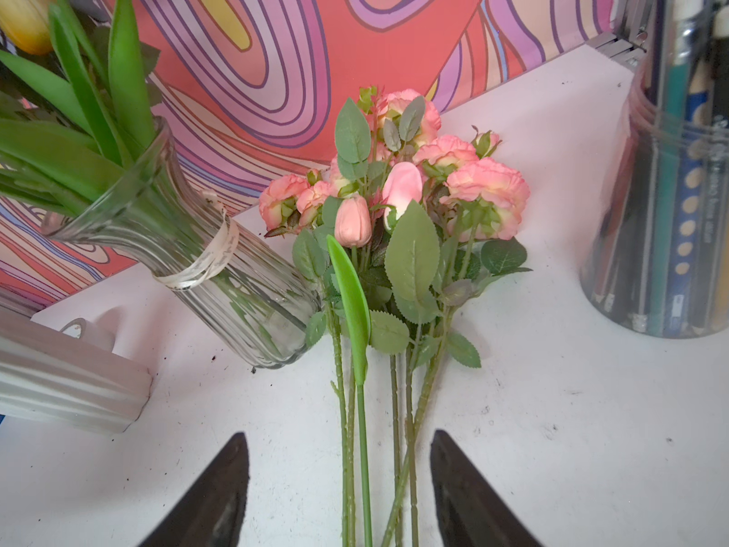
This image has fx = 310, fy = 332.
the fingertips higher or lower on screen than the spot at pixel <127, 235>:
lower
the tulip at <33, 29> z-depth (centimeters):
16.0
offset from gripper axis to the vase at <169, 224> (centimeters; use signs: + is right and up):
[-11.6, 2.3]
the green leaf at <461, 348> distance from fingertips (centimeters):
17.6
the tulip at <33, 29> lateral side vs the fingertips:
left
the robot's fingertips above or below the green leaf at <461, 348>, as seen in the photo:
below
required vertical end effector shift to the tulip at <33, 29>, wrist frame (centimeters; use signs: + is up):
12.3
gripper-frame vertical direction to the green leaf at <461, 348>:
down
